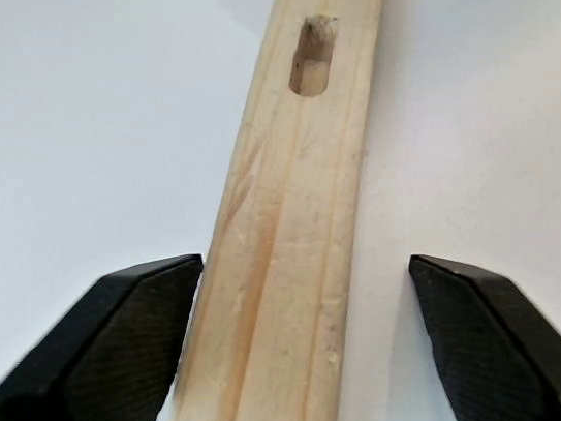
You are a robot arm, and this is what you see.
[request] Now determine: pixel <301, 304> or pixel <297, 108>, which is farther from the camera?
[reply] pixel <297, 108>
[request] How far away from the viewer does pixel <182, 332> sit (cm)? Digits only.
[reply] 8
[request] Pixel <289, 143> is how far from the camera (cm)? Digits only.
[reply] 9
